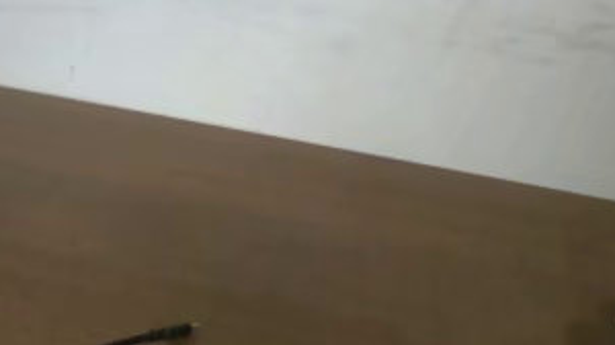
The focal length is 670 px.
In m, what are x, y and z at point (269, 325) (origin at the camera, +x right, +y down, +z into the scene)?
(-0.023, 0.091, 0.391)

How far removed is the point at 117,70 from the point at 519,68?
0.375 m

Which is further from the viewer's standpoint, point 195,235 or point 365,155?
point 365,155

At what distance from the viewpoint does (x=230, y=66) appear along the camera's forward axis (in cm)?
62.9

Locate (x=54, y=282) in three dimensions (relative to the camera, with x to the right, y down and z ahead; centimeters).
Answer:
(-15.6, 6.8, 40.2)

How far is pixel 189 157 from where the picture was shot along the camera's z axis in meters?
0.588

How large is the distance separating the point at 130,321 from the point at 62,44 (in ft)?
1.223

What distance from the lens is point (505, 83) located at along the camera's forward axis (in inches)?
23.17

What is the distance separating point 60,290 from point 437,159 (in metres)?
0.366

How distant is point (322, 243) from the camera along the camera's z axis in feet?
1.590

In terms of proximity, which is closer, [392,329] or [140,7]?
[392,329]

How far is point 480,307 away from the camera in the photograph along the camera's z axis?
436 millimetres

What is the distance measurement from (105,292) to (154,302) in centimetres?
3.1

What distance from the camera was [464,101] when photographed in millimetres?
602

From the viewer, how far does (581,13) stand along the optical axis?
1.817 ft

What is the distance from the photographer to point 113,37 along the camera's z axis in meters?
0.639

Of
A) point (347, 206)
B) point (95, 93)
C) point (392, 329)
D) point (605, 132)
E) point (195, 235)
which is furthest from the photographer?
point (95, 93)

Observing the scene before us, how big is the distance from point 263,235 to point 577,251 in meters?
0.244

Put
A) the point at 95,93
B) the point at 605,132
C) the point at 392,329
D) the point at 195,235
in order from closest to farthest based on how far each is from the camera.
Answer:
the point at 392,329
the point at 195,235
the point at 605,132
the point at 95,93

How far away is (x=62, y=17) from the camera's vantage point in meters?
0.641

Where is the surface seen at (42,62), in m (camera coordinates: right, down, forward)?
(-0.267, -0.110, 0.664)

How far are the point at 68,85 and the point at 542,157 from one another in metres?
0.463

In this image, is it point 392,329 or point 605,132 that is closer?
point 392,329
